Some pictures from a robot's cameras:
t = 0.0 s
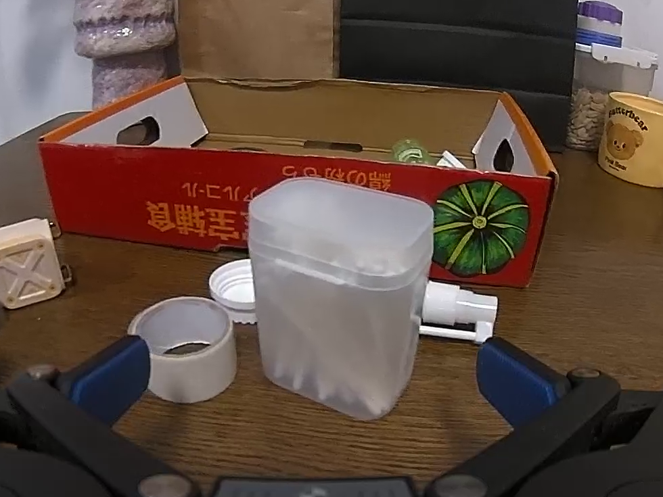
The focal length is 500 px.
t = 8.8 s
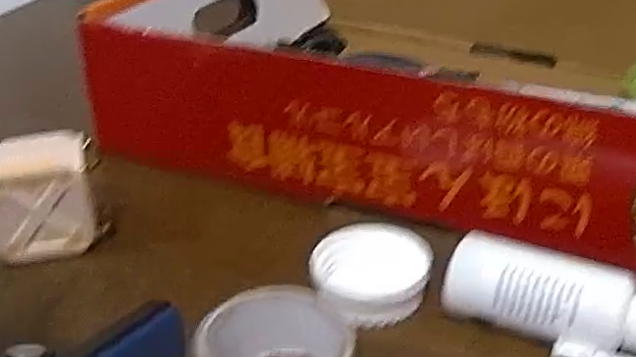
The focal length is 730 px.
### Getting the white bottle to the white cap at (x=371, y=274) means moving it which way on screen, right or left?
Left.

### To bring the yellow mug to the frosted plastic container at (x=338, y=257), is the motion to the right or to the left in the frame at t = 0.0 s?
Left.

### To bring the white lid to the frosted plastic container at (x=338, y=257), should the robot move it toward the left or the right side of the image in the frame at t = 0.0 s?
Left.

